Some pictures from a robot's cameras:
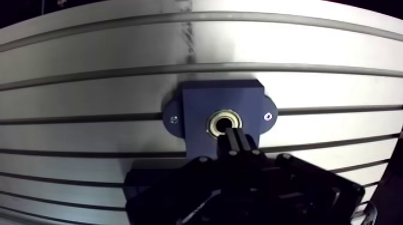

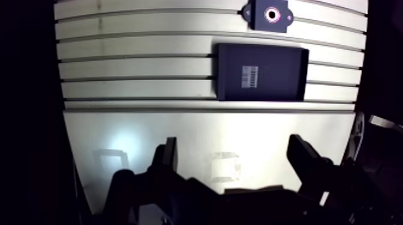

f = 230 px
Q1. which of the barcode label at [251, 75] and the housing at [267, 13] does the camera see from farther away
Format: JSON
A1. {"estimate": "barcode label"}

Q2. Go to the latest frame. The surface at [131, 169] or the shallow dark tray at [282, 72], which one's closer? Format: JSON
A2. {"estimate": "shallow dark tray at [282, 72]"}

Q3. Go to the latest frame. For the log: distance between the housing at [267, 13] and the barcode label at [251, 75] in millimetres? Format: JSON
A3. {"estimate_mm": 146}

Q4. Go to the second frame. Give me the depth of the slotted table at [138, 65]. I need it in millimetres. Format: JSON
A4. {"estimate_mm": 496}

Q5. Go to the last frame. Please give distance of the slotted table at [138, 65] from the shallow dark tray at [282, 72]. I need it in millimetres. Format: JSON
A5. {"estimate_mm": 329}

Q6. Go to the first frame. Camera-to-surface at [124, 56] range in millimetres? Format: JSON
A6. {"estimate_mm": 212}

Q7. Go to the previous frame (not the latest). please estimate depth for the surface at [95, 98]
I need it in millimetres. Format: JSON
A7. {"estimate_mm": 230}

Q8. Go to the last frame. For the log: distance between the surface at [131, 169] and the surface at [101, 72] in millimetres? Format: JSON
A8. {"estimate_mm": 263}

